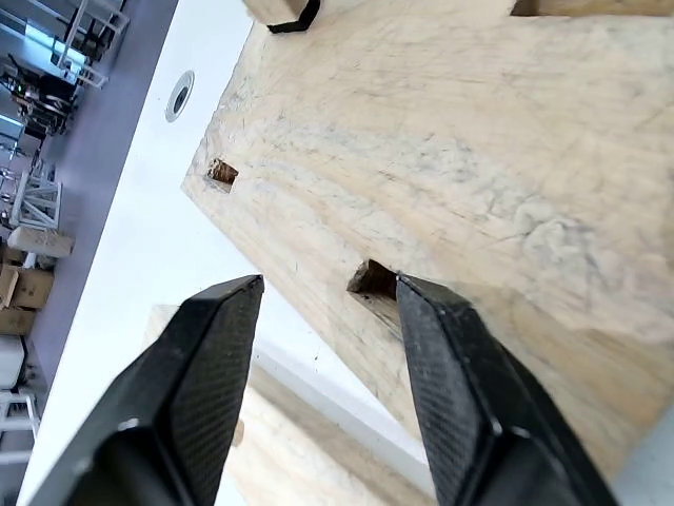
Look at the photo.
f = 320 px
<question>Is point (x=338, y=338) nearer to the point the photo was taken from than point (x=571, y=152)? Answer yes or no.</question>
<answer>No</answer>
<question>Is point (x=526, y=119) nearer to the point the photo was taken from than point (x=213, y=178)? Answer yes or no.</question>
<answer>Yes</answer>
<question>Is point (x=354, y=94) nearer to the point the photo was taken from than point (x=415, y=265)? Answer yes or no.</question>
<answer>No</answer>
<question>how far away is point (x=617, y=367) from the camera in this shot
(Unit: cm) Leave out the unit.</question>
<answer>6.9</answer>
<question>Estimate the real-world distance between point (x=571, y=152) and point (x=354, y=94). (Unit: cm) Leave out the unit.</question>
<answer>8.5</answer>
